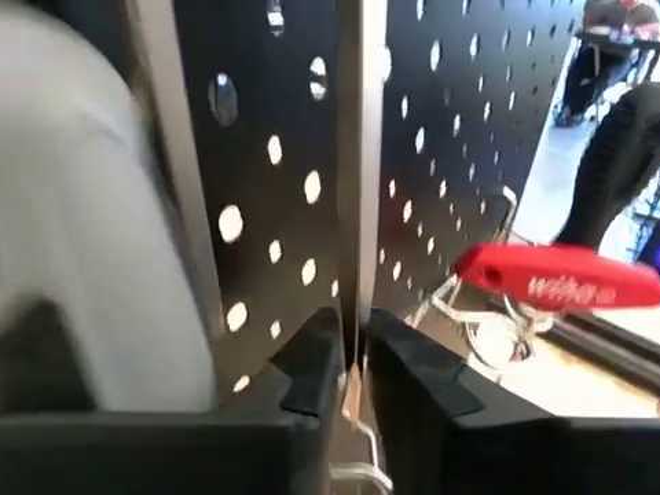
Q: Depth ordering question: the spot at pixel (491, 19) in front of the red T-handle at pixel (560, 275) relative to the camera?
A: Yes.
Q: What's the camera depth reading for the spot at pixel (622, 69) in inches?
A: 140
Q: Work out how far the spot at pixel (486, 39) is from the red T-handle at pixel (560, 275). In inches, please.
A: 3
Q: Which one is deeper in the image, the spot at pixel (547, 337) or the spot at pixel (428, 215)?
A: spot at pixel (547, 337)
Q: Where along the depth axis is the spot at pixel (486, 39), counting from the camera in inches?
A: 6
Q: Say the depth of the spot at pixel (312, 337). In inches, please.
A: 3
Q: What's the camera depth reading for the spot at pixel (417, 69) in inches?
A: 5
Q: What is the direct line distance between the spot at pixel (312, 337) and the spot at pixel (417, 69) in inches?
A: 3
